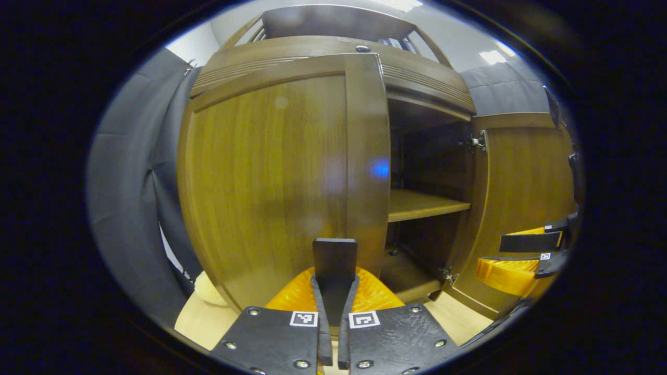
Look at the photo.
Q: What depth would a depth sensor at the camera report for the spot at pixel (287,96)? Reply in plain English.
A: Maybe 132mm.
